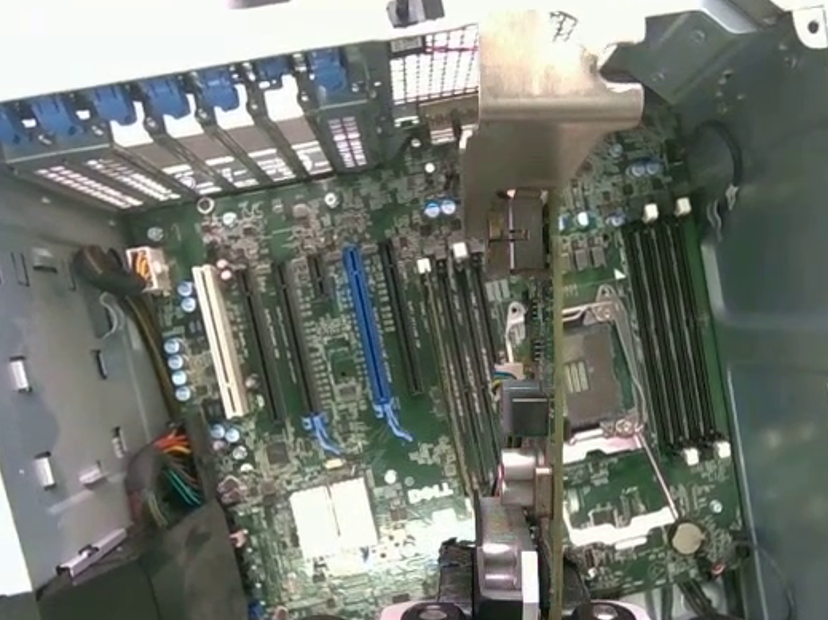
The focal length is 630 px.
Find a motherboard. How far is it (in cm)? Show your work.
Position in the image: (345, 343)
Endpoints: (186, 420), (712, 336)
Size in pixels = √((712 - 186)² + (420 - 336)²) = 533 px
Real size ≈ 31.2 cm
Depth = focal length × real size / size in pixels = 630 × 31.2 / 533 = 36.9 cm
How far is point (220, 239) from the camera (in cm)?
35.5
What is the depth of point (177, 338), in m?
0.355
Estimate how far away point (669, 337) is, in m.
0.381
